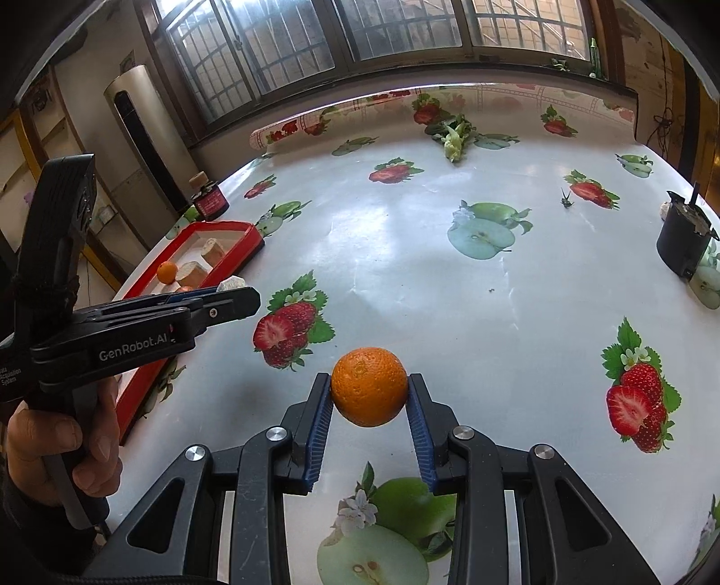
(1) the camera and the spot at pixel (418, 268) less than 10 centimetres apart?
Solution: nope
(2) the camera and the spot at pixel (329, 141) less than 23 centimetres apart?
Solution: nope
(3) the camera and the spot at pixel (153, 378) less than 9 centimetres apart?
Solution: nope
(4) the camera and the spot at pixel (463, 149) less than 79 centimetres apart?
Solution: yep
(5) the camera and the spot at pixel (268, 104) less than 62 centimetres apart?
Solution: nope
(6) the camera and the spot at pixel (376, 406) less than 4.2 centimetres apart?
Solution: nope
